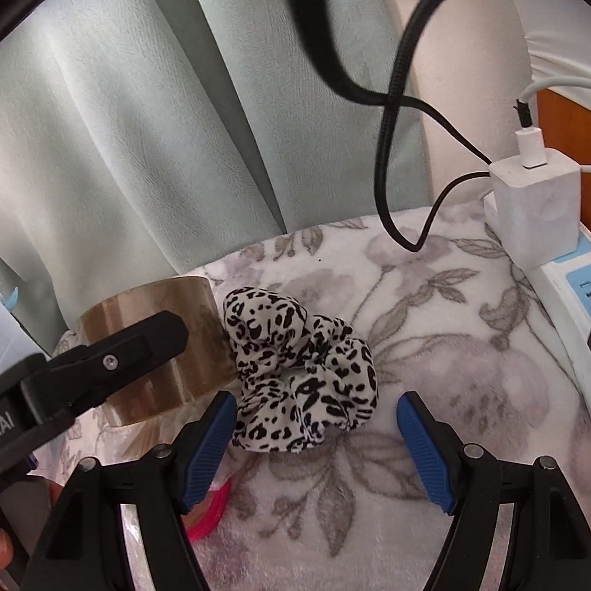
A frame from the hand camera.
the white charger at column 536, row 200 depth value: 8.1 centimetres.
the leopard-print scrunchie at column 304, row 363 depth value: 12.7 centimetres.
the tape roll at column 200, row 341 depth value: 11.4 centimetres.
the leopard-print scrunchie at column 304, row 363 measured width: 6.2 centimetres.
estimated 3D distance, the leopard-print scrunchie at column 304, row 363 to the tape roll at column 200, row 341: 4.8 centimetres.
